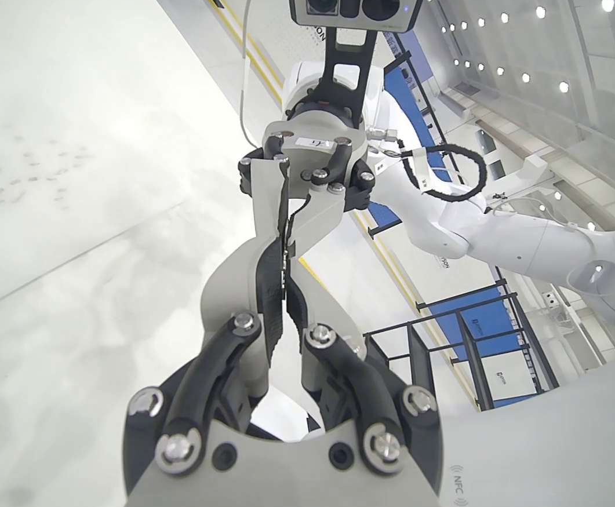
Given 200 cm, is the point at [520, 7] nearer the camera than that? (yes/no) no
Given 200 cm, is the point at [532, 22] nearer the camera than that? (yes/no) no
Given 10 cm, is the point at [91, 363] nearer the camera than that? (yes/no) no
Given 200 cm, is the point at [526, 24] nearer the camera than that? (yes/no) no
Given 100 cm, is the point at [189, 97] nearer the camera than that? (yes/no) yes
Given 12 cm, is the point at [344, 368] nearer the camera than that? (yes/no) yes
